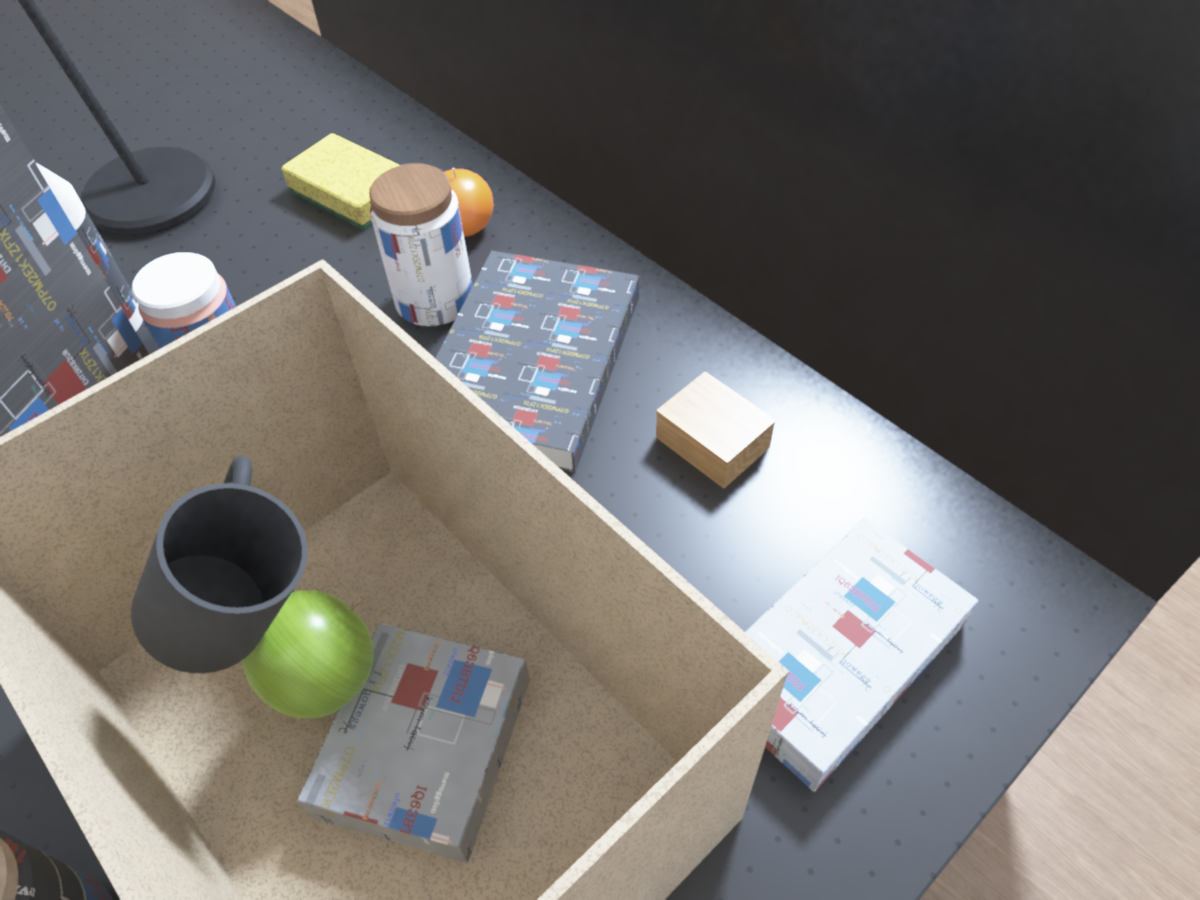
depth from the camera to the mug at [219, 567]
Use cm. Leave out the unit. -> 55.9
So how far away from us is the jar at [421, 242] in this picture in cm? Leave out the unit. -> 77.7
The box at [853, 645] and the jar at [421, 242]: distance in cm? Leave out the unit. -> 46.4
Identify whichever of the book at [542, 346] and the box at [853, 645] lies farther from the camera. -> book
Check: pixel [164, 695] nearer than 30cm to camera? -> no
